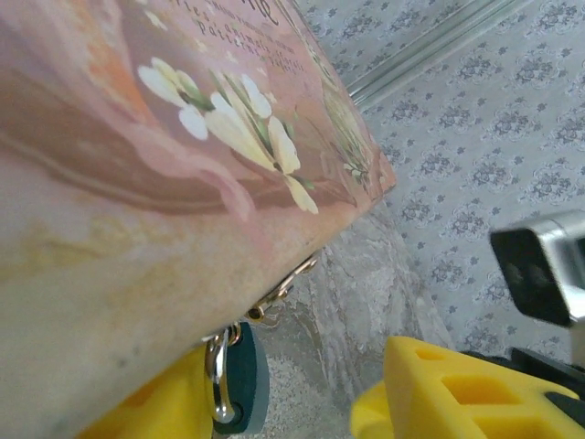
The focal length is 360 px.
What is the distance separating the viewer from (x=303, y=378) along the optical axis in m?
0.19

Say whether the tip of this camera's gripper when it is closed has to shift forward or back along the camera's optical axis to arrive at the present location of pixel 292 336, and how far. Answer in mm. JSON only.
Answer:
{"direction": "forward", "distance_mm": 104}

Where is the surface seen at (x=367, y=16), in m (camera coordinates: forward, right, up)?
(0.532, 0.106, 0.305)

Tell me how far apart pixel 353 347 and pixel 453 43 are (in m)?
0.59

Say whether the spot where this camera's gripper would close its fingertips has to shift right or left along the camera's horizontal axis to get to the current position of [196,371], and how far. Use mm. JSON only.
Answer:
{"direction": "left", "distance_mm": 22}

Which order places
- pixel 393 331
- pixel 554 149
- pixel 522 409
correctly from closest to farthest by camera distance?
pixel 522 409, pixel 393 331, pixel 554 149

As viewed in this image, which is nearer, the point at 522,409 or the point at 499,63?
the point at 522,409

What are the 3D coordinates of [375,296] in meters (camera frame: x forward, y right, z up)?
(0.340, 0.074, -0.073)

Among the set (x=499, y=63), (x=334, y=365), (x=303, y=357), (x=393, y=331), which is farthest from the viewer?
(x=499, y=63)

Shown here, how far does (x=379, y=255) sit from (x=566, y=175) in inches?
13.59

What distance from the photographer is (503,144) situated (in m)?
0.58

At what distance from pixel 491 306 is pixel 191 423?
59.9 cm

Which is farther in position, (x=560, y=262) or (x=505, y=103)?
(x=505, y=103)

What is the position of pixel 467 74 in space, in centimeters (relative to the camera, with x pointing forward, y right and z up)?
(61.2, 29.4, 25.1)

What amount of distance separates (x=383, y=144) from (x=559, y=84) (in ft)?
0.93

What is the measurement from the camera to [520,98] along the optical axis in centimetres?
57.1

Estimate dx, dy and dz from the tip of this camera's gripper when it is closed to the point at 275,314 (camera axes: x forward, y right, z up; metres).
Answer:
(0.101, -0.013, -0.016)

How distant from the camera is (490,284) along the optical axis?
56.7 cm

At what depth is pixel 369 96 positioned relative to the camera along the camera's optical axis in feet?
2.23

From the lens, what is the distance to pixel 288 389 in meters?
0.17

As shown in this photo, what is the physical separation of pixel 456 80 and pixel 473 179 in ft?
0.59

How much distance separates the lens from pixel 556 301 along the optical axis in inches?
5.58

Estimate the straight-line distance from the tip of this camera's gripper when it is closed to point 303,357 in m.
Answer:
0.11

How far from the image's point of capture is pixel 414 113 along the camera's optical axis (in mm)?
651

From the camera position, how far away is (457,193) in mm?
604

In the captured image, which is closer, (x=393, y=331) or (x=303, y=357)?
(x=303, y=357)

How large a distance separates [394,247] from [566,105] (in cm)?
35.0
